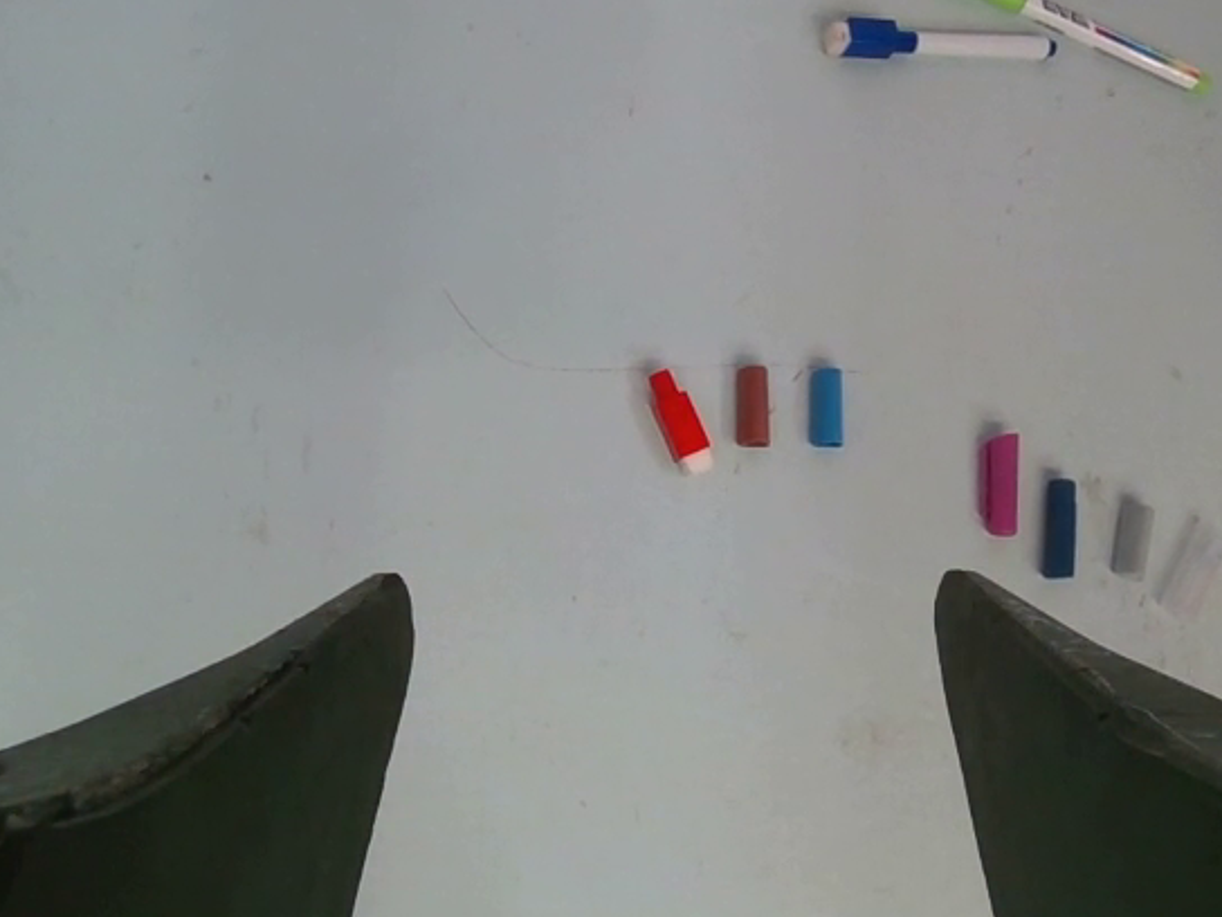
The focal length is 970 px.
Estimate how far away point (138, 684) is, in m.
0.31
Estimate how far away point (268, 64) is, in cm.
35.7
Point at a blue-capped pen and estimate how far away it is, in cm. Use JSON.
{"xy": [859, 37], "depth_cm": 40.4}
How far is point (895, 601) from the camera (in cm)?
38.1
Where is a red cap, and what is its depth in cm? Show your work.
Location: (679, 421)
Opposite edges: (657, 371), (698, 466)
Apparent size = sqrt((698 - 657)^2 + (466 - 371)^2) = 103 px
Actual size: about 3.9 cm
Depth = focal length * actual size / apparent size = 970 * 3.9 / 103 = 36.7 cm
